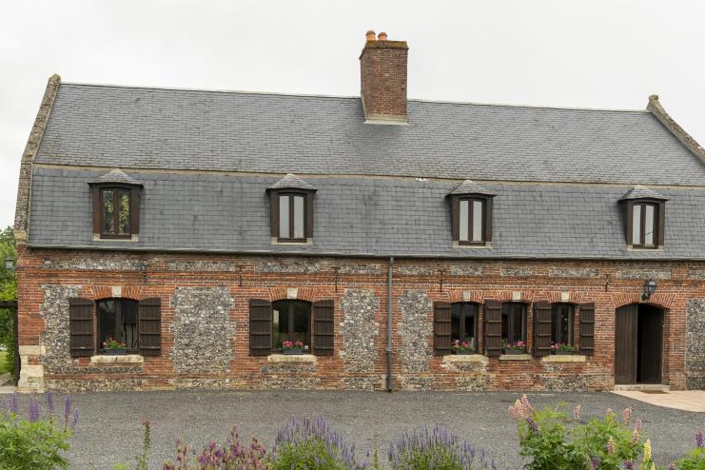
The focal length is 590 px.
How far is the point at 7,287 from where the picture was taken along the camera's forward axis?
21782mm

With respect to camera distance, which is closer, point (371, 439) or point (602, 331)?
point (371, 439)

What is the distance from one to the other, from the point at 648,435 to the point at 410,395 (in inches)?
225

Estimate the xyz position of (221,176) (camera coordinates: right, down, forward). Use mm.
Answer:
(-3647, -1621, 16086)

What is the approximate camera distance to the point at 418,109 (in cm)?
2034

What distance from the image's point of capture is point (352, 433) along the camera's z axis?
1096 centimetres

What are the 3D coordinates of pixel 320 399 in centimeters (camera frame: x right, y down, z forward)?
(-81, 408, 1447)

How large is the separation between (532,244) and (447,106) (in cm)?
648

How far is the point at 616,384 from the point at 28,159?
57.4 feet

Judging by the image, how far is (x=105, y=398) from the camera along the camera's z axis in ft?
45.8

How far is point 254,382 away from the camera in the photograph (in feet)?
50.6

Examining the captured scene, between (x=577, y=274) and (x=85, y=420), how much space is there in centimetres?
1316

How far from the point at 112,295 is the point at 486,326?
10081 millimetres

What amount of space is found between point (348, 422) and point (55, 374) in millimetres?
7994

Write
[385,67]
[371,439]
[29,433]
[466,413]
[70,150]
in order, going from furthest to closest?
[385,67]
[70,150]
[466,413]
[371,439]
[29,433]

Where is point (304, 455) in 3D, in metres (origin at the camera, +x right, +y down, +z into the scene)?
(-0.55, 2.55, 6.73)

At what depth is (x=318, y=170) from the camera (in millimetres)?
16829

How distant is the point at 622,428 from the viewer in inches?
265

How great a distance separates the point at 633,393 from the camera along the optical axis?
16.7 m

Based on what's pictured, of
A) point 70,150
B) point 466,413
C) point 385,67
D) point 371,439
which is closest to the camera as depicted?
point 371,439

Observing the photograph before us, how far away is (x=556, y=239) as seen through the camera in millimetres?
16918

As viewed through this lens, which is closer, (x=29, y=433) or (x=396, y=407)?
(x=29, y=433)

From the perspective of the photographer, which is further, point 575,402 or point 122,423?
point 575,402
